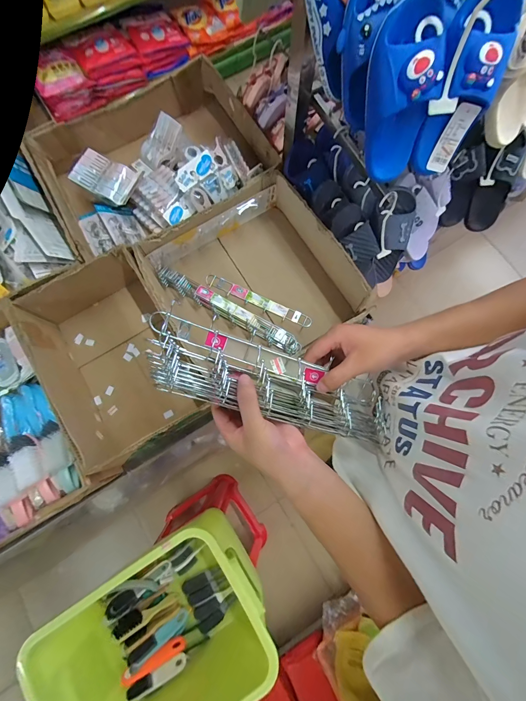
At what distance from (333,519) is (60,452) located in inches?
23.91

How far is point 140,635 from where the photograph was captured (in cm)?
81.4

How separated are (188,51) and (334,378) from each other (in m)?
2.429

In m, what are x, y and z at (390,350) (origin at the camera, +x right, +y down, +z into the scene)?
(0.162, 0.000, 0.363)

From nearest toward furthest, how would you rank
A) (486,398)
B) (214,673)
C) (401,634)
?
(486,398)
(401,634)
(214,673)

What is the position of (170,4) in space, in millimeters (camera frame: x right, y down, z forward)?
(-559, -2083, 1723)

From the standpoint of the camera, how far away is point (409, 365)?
40.2 centimetres

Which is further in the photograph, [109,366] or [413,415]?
[109,366]

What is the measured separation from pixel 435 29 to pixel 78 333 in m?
0.929

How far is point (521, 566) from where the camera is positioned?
18.3cm

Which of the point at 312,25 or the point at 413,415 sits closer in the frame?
the point at 413,415

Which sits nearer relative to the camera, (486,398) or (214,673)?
(486,398)

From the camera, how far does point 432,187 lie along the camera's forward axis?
2.400 feet

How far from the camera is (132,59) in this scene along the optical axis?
1.644 m

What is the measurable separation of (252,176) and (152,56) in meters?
1.680

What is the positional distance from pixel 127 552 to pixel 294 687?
0.925 m

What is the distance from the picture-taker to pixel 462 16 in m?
0.376

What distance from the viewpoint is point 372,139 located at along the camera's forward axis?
0.474 metres

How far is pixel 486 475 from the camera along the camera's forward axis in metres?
0.225

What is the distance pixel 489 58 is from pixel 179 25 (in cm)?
231.9

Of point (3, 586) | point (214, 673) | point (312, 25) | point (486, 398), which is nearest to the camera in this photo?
point (486, 398)

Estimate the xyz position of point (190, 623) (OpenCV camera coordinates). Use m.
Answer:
(-0.216, 0.817, 0.858)

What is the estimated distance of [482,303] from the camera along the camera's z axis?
36.7cm
